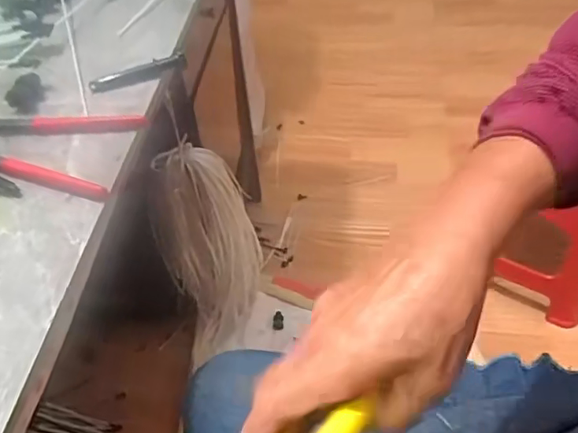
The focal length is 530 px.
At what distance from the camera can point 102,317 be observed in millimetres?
1253

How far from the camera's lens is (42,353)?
35.9cm

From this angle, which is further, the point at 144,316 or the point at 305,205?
the point at 305,205

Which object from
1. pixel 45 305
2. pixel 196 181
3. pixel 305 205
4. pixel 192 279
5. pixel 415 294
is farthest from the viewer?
pixel 305 205

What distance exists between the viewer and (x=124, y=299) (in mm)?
1280

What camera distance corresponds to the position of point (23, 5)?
2.019 feet

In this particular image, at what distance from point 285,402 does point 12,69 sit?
0.443 meters

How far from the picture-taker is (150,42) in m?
0.574

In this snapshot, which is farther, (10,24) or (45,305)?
(10,24)

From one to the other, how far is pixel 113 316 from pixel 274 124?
0.793 metres

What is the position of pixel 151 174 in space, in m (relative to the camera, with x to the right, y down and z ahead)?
(-0.223, -0.068, 0.853)

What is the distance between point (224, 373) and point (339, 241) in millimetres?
888

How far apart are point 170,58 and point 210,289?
25.42 inches

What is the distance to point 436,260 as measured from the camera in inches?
10.20

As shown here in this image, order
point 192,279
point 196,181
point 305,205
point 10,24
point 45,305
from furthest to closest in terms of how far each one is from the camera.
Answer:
point 305,205 → point 192,279 → point 196,181 → point 10,24 → point 45,305

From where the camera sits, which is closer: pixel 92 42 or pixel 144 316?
pixel 92 42

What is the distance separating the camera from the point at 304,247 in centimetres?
136.5

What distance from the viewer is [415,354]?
0.797ft

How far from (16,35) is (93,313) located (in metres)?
0.827

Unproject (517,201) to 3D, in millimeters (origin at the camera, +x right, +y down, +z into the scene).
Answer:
(115, -7, 266)

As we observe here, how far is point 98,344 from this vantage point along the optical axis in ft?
4.007

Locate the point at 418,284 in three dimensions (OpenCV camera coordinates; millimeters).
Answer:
(62, 32, 253)

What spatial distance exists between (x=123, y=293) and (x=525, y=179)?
1.153 m
